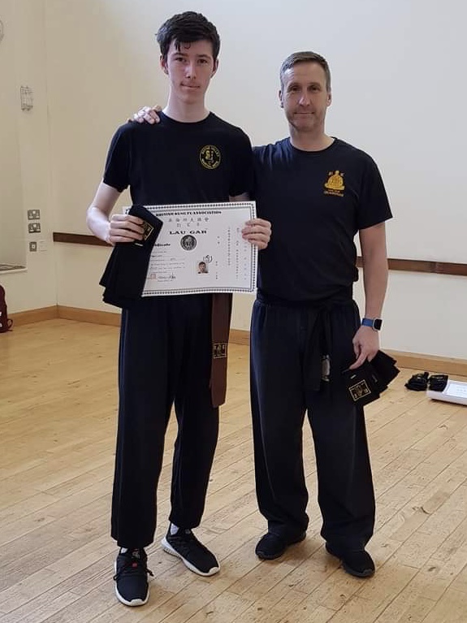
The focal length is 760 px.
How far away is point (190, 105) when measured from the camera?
6.66ft

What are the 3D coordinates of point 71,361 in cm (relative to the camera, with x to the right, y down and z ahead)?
(-106, 33, 493)

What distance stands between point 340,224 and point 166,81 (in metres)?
3.69

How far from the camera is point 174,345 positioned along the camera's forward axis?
214 centimetres

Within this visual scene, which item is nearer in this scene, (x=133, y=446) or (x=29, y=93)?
(x=133, y=446)

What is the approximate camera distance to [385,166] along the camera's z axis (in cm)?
475

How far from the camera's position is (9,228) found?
6066mm

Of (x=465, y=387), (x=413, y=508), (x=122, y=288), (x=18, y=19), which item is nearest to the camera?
(x=122, y=288)

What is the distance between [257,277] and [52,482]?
1.37 meters

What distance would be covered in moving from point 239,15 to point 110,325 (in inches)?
99.3

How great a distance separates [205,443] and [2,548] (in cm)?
80

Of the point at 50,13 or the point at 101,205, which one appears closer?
the point at 101,205

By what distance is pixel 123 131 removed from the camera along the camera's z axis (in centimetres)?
205

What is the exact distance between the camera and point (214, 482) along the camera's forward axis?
9.96 feet

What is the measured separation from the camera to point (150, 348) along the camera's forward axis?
2.11 m

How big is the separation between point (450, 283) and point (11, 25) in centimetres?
377

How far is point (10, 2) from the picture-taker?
5.70 metres

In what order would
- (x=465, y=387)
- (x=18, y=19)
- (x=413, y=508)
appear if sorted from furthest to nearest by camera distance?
(x=18, y=19), (x=465, y=387), (x=413, y=508)

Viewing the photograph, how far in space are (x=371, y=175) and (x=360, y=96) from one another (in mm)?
2765

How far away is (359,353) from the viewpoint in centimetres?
228

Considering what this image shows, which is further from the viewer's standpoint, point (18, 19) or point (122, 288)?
point (18, 19)

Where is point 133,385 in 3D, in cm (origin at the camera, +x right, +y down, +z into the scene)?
(-28, 21, 212)

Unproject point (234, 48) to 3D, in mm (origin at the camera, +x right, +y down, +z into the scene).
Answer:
(6, -1797, 5176)
